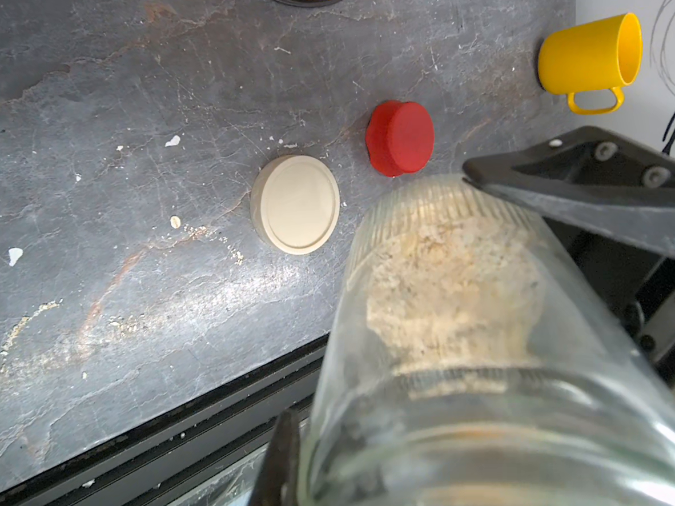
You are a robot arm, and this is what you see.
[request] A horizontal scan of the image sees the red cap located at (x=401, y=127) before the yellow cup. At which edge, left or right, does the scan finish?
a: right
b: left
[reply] a: right
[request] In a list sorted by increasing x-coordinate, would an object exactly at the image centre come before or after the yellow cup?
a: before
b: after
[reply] a: before
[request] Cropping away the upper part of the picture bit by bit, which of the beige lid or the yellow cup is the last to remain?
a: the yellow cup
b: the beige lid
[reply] b: the beige lid
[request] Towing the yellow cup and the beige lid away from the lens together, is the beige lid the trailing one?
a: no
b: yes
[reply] b: yes
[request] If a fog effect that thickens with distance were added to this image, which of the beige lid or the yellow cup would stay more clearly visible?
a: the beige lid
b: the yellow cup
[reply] a: the beige lid
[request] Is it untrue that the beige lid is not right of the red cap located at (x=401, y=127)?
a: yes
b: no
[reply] b: no
